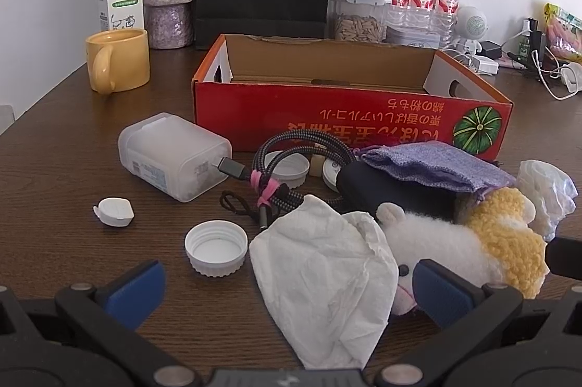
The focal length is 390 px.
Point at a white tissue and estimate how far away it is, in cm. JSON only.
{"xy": [324, 269], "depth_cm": 20.6}
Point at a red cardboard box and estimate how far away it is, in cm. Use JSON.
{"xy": [255, 88], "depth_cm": 33.9}
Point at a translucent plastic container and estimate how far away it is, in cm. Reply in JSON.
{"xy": [174, 154], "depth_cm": 29.1}
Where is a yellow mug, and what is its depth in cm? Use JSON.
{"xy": [116, 55], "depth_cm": 48.2}
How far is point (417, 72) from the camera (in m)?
0.57
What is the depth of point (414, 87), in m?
0.58
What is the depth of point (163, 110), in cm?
46.1
